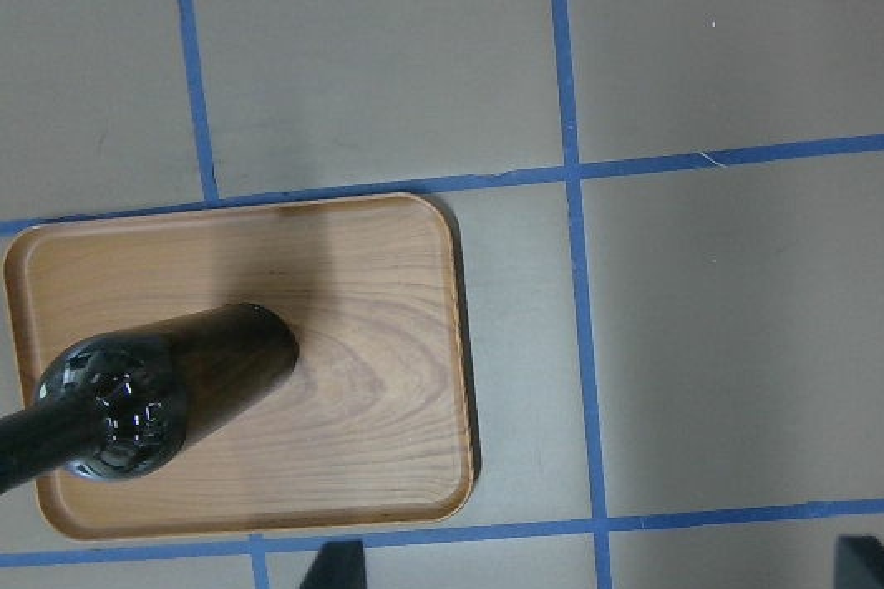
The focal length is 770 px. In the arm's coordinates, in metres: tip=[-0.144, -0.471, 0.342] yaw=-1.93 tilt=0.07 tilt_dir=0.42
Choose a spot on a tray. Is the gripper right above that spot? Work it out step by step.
Tray: at (362, 440)
Spot straight below the gripper: (584, 333)
Gap right in the image ≈ -0.154 m
Gap up in the image ≈ -0.072 m
Image right, in the arm's axes = (cos(yaw), sin(yaw)) = (cos(-1.93), sin(-1.93)) = (-0.352, -0.936)
Image up, in the arm's axes = (-sin(yaw), cos(yaw)) = (0.936, -0.352)
Move = gap right · image right + gap up · image up = -0.154 · (-0.352, -0.936) + (-0.072) · (0.936, -0.352) = (-0.013, 0.169) m
Target = tip + move = (-0.144, -0.471) + (-0.013, 0.169) = (-0.157, -0.302) m
Distance to move = √((-0.013)² + 0.169²) = 0.169 m
Lined up (within 0.02 m)? 0.169 ≥ 0.02, so no
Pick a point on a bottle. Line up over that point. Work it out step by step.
Bottle: at (130, 395)
Spot straight below the gripper: (584, 333)
Gap right in the image ≈ -0.212 m
Gap up in the image ≈ -0.004 m
Image right, in the arm's axes = (cos(yaw), sin(yaw)) = (cos(-1.93), sin(-1.93)) = (-0.352, -0.936)
Image up, in the arm's axes = (-sin(yaw), cos(yaw)) = (0.936, -0.352)
Move = gap right · image right + gap up · image up = -0.212 · (-0.352, -0.936) + (-0.004) · (0.936, -0.352) = (0.071, 0.200) m
Target = tip + move = (-0.144, -0.471) + (0.071, 0.200) = (-0.073, -0.271) m
Distance to move = √(0.071² + 0.200²) = 0.212 m
Lined up already (within 0.02 m)? 0.212 ≥ 0.02, so no
